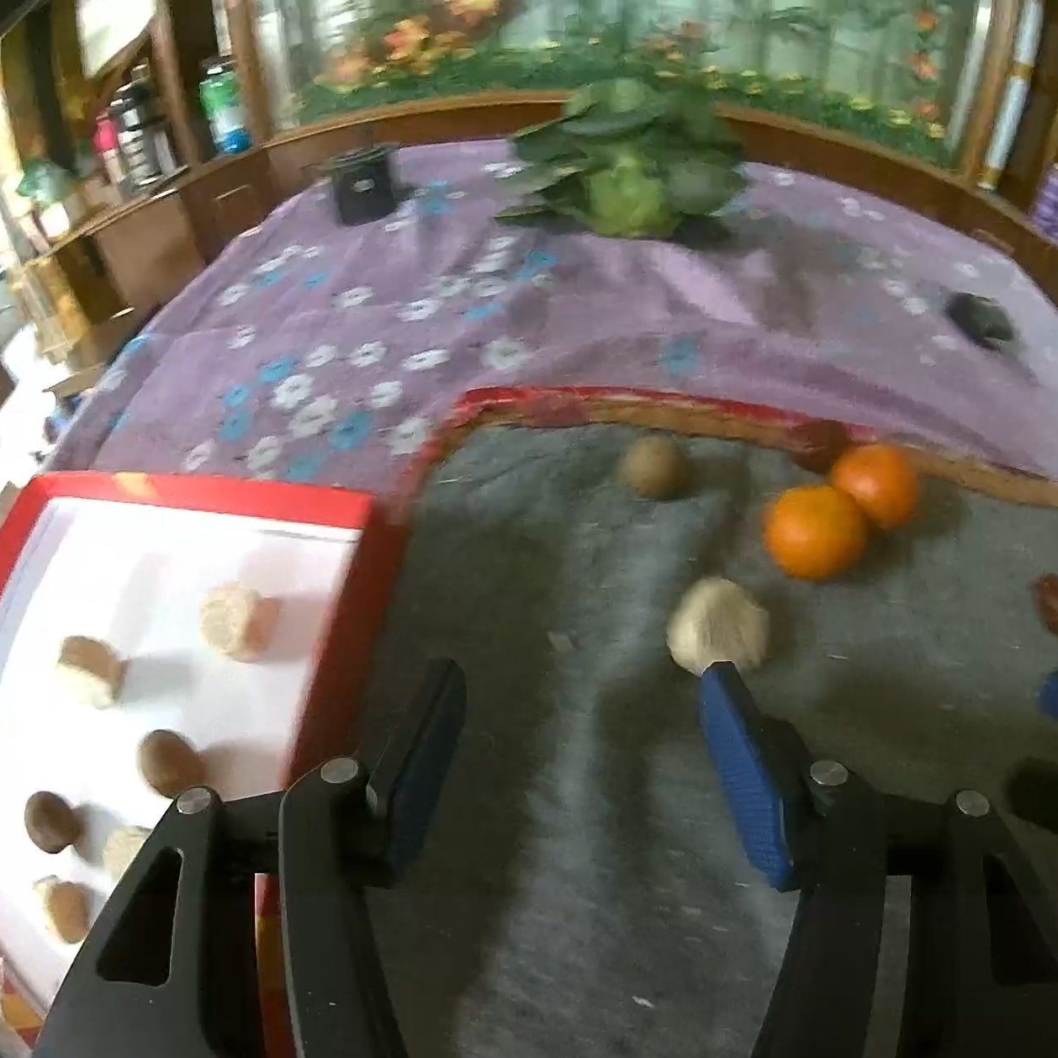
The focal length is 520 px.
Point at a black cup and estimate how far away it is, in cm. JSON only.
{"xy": [365, 186], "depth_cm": 31.7}
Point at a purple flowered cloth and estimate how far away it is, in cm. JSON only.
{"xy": [420, 337], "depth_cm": 24.4}
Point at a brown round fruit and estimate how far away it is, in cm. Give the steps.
Location: (653, 468)
Endpoints: (626, 452), (687, 483)
Size in pixels = sqrt((687 - 626)^2 + (483 - 452)^2) = 68 px
True size: about 2.3 cm
Depth = focal length * true size / size in pixels = 520 * 2.3 / 68 = 17.6 cm
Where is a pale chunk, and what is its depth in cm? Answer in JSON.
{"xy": [718, 625], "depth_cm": 14.2}
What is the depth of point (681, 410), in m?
0.201
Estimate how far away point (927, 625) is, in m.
0.160
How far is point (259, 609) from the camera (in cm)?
14.2
